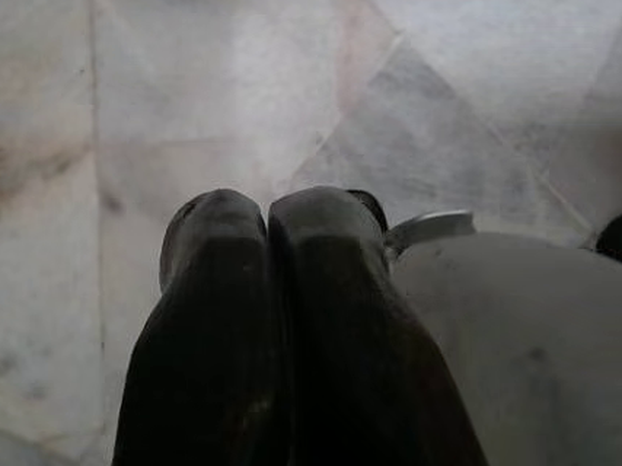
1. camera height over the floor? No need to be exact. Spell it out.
Sixty-six centimetres
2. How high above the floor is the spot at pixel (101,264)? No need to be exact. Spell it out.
Zero centimetres
